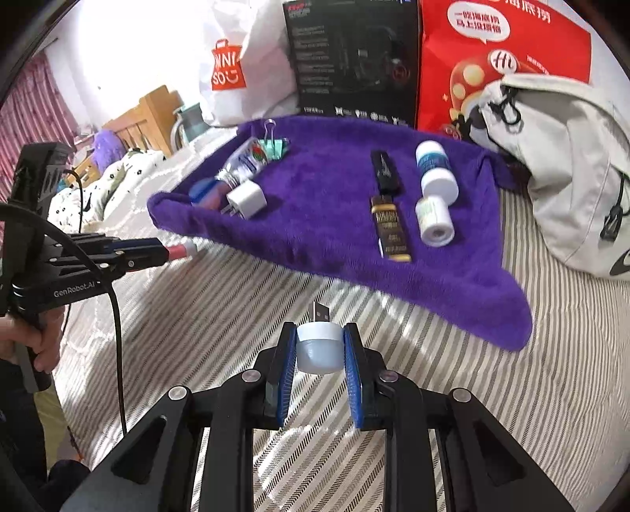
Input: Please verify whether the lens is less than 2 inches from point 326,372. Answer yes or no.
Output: No
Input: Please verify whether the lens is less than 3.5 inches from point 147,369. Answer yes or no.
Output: No
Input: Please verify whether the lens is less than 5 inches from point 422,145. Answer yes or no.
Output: No
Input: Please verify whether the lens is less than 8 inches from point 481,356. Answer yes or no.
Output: Yes
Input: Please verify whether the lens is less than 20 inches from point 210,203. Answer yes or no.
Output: Yes
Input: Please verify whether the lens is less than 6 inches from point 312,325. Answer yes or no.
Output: Yes
